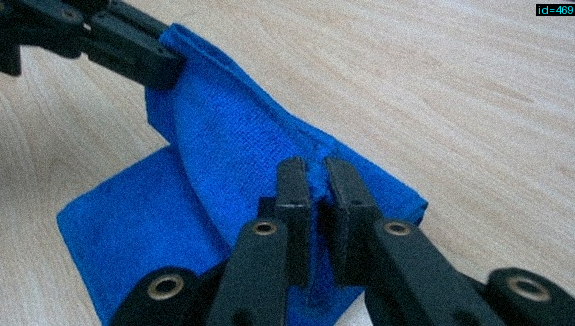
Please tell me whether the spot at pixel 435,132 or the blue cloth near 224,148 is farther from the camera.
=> the spot at pixel 435,132
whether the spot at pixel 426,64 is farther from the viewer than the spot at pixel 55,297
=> yes
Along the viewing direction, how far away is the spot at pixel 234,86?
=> 0.134 meters
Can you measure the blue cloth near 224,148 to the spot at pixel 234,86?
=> 0.033 meters
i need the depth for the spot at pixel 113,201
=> 0.170 meters
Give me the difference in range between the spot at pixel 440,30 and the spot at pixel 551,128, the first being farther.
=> 0.090 meters
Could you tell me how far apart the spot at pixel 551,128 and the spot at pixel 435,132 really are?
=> 0.076 meters
